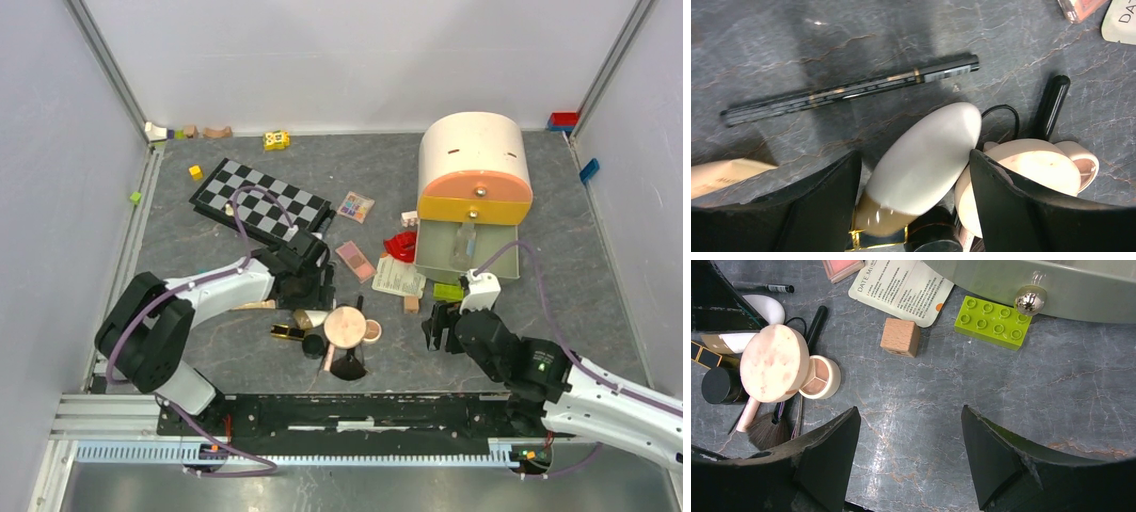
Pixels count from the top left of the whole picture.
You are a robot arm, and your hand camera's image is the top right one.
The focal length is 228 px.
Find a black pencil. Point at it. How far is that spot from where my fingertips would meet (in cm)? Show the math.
Where the fingertips would meet: pixel (914, 155), depth ≈ 14.9 cm
Black pencil: pixel (848, 90), depth ≈ 12.1 cm
Ahead = object depth - fingertip depth = 12.1 - 14.9 = -2.8 cm
Right of the fingertips ≈ -3.4 cm
Down from the fingertips ≈ -3.8 cm
Straight-line distance = sqrt(ahead^2 + right^2 + down^2) = sqrt((-2.8)^2 + (-3.4)^2 + (-3.8)^2) = 5.8 cm
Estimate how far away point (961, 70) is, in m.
0.13
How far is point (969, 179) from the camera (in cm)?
15.1
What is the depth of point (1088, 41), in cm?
14.1
